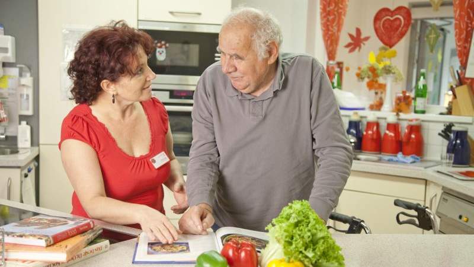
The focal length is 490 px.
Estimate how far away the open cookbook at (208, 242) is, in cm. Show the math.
Edges: (134, 250), (268, 241)
Real size ≈ 38.4 cm
Size in pixels = √((268 − 134)² + (250 − 241)²) = 134 px
Depth = focal length × real size / size in pixels = 490 × 38.4 / 134 = 140.4 cm
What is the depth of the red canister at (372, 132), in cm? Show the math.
Edges: (372, 115), (370, 153)
Real size ≈ 27.4 cm
Size in pixels = √((372 − 370)² + (153 − 115)²) = 38 px
Depth = focal length × real size / size in pixels = 490 × 27.4 / 38 = 353.3 cm
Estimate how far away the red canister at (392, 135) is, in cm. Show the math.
Edges: (391, 115), (391, 154)
Real size ≈ 28.1 cm
Size in pixels = 154 − 115 = 39 px
Depth = focal length × real size / size in pixels = 490 × 28.1 / 39 = 353.1 cm
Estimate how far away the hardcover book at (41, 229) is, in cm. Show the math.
Edges: (0, 227), (94, 227)
Real size ≈ 25.0 cm
Size in pixels = 94 − 0 = 94 px
Depth = focal length × real size / size in pixels = 490 × 25.0 / 94 = 130.3 cm
